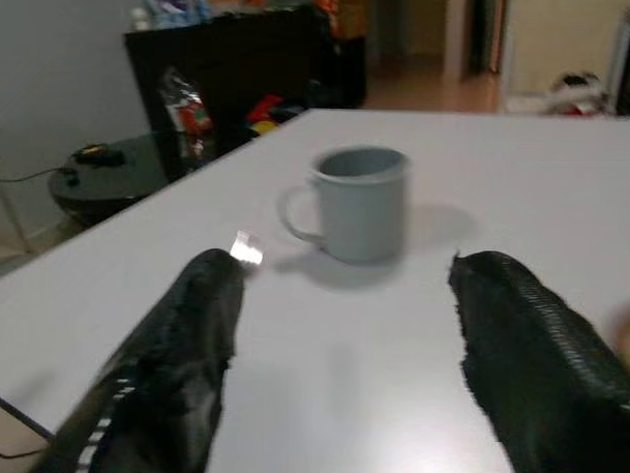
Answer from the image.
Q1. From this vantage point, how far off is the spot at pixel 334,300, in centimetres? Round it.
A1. 33

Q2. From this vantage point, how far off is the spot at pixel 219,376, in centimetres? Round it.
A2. 8

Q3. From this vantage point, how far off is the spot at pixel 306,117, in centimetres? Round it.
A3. 84

